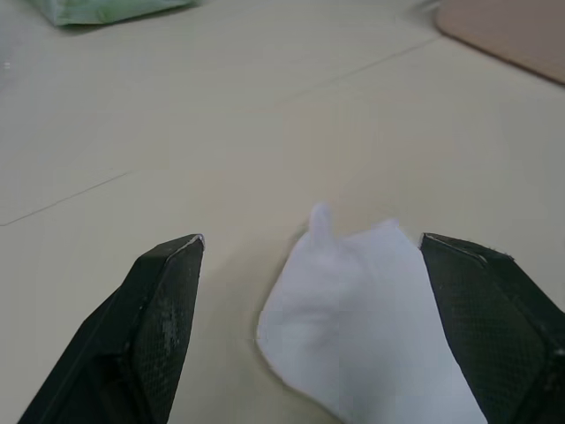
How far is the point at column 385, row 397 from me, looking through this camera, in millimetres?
129 millimetres
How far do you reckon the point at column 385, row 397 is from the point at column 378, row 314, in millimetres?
34 millimetres
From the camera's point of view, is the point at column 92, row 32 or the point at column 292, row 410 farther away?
the point at column 92, row 32
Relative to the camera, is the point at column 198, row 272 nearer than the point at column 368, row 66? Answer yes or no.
yes
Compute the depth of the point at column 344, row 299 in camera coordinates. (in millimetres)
157 millimetres
